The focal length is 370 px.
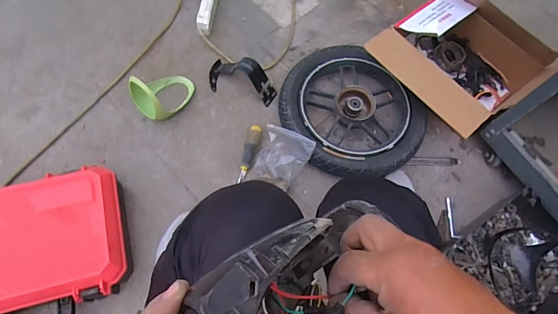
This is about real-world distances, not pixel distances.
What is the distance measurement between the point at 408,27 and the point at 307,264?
75.4 centimetres

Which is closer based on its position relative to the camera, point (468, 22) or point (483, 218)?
point (483, 218)

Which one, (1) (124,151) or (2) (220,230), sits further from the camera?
(1) (124,151)

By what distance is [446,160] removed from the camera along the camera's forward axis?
0.927 m

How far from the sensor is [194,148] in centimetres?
90.6

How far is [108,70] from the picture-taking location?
38.54 inches

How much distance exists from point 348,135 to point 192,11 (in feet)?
1.859

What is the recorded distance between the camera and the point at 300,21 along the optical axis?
1.077m

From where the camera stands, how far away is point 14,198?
733 mm

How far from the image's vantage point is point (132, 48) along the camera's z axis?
101.5cm

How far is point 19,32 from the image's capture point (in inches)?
40.19

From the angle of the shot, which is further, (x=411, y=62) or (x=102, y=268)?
(x=411, y=62)

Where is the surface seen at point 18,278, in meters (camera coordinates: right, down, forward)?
(-0.486, 0.226, 0.685)

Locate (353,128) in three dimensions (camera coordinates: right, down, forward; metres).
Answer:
(0.183, -0.070, 0.904)

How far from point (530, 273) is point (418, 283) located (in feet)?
2.369

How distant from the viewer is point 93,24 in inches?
41.29

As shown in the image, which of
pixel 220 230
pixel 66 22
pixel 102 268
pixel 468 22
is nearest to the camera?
pixel 220 230

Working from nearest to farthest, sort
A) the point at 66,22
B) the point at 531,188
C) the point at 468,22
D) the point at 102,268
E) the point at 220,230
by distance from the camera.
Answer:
the point at 220,230
the point at 102,268
the point at 531,188
the point at 468,22
the point at 66,22

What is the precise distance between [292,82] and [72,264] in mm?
615

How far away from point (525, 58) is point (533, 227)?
40.8 centimetres

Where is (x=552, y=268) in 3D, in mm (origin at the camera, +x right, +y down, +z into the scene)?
(601, 245, 805)

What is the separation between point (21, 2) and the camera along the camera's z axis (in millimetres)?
1055

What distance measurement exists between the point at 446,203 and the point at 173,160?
670 mm
